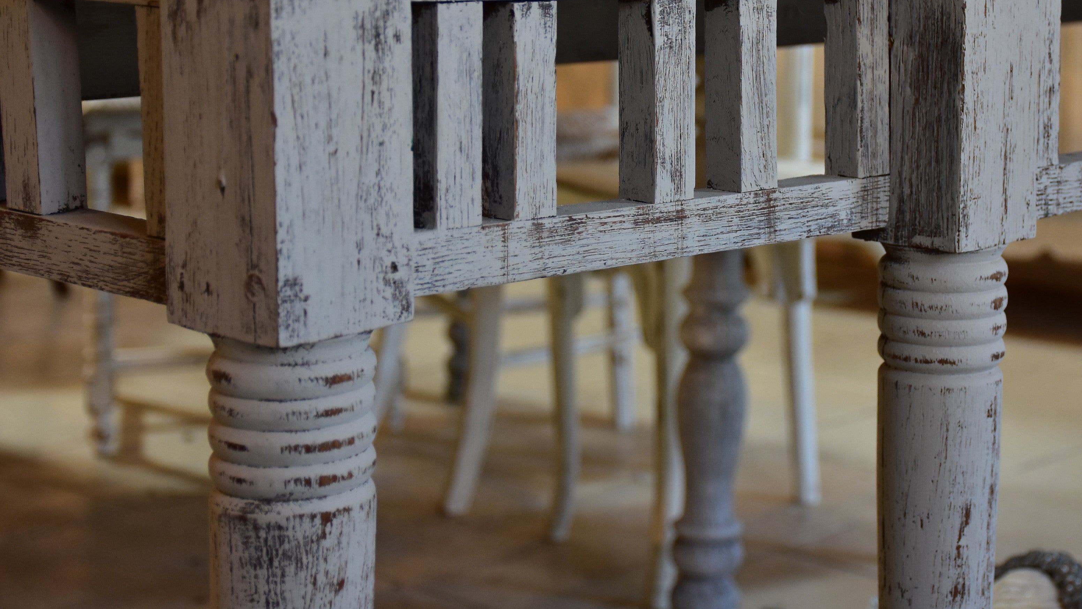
**Tell me how wide the turned chair leg located at x=478, y=396 is. Report lengths in centimeters.**
3 centimetres

**Work out which of the wooden slat located at x=645, y=232 and the chair leg located at x=800, y=365 is closer to the camera.**
The wooden slat

**What's the length of the vector from the wooden slat located at x=645, y=232 to the turned chair leg located at x=478, y=396 in centimeters?**
119 centimetres

